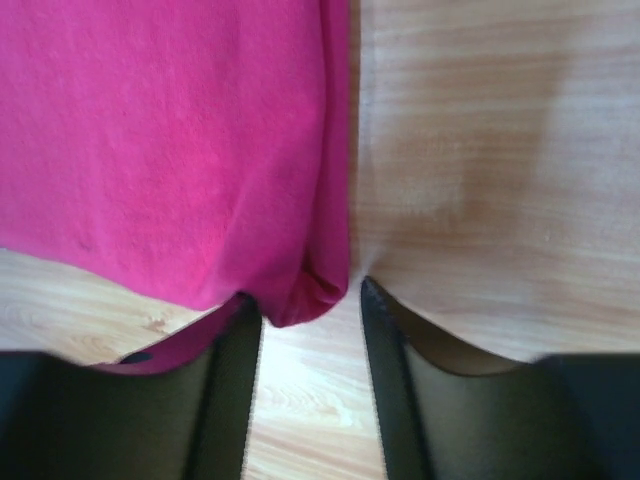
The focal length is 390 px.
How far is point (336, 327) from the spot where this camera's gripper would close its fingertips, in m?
0.03

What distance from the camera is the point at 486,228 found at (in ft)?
0.40

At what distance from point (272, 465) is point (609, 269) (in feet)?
0.76

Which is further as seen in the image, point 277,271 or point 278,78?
point 277,271

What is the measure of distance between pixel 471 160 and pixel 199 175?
90 millimetres

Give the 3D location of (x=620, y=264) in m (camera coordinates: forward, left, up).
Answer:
(0.112, -0.089, -0.008)

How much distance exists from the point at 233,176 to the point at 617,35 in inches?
4.33

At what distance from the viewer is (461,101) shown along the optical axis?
0.352 feet

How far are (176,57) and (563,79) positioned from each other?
11.0 centimetres

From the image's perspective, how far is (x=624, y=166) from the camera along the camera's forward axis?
10.0 cm

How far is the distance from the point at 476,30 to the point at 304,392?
175mm

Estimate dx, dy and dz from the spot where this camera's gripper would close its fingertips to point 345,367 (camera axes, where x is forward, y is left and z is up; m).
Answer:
(0.030, -0.015, -0.040)

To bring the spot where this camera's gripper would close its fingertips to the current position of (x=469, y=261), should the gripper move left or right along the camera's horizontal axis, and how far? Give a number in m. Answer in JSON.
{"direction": "right", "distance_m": 0.053}

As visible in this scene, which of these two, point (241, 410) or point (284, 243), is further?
point (284, 243)

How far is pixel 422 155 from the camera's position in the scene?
0.12m

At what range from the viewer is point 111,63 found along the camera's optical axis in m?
0.13

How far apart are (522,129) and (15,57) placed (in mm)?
180

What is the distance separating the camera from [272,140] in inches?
4.69

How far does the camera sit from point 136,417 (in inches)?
2.04

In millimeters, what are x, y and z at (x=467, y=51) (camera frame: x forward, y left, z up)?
(101, -40, 49)

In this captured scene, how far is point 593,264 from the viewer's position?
0.377 feet

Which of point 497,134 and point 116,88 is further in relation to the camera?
point 116,88

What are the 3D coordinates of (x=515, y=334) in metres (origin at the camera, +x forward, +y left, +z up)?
(0.137, -0.071, -0.034)

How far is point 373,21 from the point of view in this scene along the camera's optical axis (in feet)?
0.35

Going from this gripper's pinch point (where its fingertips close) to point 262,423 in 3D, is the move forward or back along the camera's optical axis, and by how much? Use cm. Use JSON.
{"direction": "forward", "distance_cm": 8.3}
